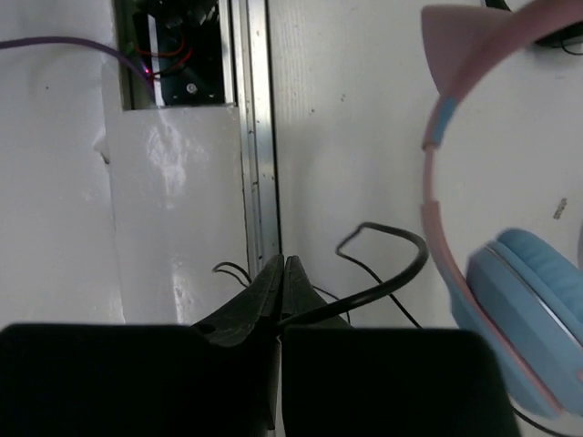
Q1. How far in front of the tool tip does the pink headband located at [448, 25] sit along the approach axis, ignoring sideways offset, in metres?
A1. 0.112 metres

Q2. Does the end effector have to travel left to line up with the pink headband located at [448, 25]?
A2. No

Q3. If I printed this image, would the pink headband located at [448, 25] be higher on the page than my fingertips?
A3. Yes

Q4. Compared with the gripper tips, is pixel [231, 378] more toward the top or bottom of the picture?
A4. Bottom

